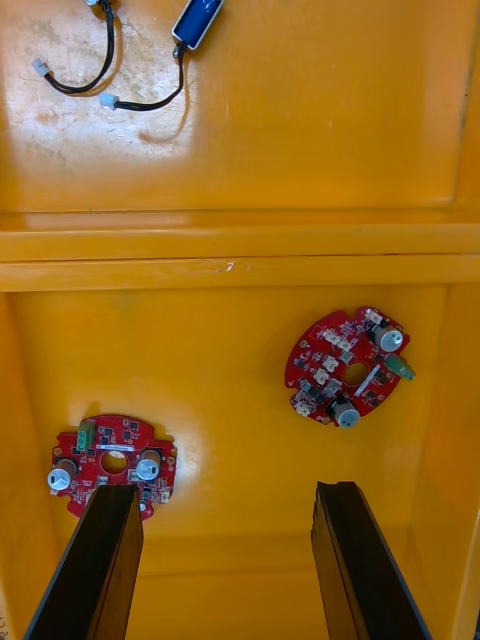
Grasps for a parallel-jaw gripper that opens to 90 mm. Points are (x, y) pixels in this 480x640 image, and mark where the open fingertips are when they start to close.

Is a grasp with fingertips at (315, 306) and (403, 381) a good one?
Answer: Yes

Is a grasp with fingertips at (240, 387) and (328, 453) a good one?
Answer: No

